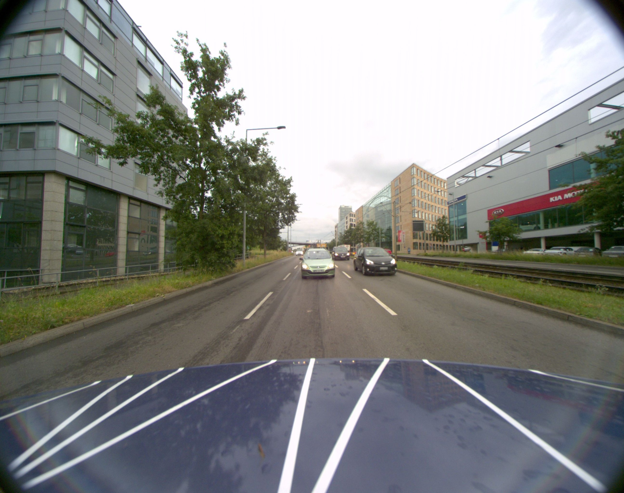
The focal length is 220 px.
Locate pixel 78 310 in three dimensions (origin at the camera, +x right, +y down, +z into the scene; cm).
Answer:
(-565, 149, 528)

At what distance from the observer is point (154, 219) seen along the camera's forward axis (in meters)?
24.3

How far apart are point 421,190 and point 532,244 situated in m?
33.5

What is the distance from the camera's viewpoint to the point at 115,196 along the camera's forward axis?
19.8 metres

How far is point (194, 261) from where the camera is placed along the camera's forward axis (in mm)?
11130

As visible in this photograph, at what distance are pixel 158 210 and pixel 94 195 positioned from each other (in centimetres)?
683

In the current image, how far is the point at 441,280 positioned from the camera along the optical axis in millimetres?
9063

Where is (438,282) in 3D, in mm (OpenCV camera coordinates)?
(5086, 1356, 8904)

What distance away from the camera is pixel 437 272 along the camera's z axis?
11547mm

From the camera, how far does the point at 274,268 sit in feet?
59.9

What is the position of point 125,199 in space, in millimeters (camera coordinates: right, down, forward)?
(-17601, -4641, 20575)

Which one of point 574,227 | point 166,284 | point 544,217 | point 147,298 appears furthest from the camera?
point 544,217

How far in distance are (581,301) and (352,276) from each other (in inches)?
319

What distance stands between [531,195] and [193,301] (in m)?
47.8

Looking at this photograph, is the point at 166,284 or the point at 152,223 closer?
the point at 166,284

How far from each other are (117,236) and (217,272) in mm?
15591

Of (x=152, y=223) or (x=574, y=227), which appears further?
(x=574, y=227)

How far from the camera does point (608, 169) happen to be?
18.0 meters

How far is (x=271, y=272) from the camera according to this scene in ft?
49.3

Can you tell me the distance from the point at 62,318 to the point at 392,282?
10.5m

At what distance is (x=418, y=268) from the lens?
45.3ft

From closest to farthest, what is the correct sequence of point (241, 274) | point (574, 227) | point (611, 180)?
point (241, 274) < point (611, 180) < point (574, 227)

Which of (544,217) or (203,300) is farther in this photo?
(544,217)
